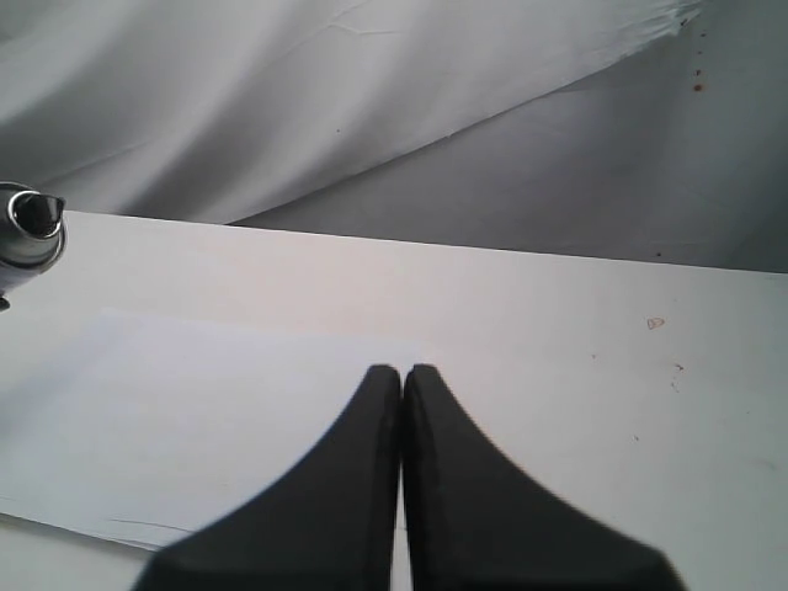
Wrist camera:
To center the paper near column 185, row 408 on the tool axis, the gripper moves 0.151 m to the left and 0.179 m down.
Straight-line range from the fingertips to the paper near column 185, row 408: 0.370 m.
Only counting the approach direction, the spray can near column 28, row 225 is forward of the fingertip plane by 0.255 m.
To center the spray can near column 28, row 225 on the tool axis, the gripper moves 0.216 m to the left and 0.030 m down.
